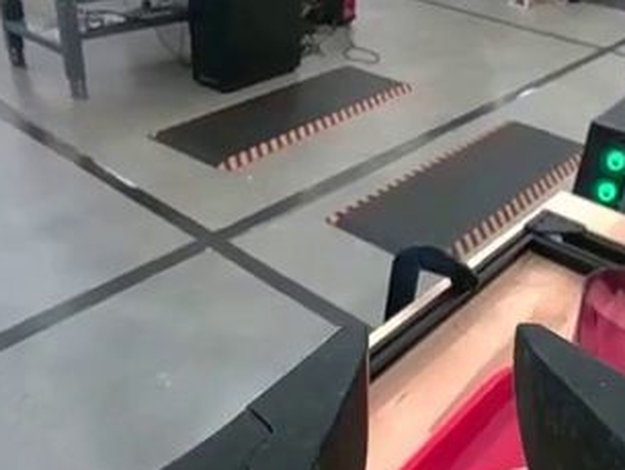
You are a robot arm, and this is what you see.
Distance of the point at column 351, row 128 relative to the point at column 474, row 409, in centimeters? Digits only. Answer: 269.5
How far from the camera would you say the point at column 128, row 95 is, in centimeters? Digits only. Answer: 336.5
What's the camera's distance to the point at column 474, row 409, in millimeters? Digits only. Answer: 557
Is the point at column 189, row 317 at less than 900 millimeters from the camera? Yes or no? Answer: no
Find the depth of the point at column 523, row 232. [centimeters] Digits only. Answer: 81.3
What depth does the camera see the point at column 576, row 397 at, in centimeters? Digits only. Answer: 7.6
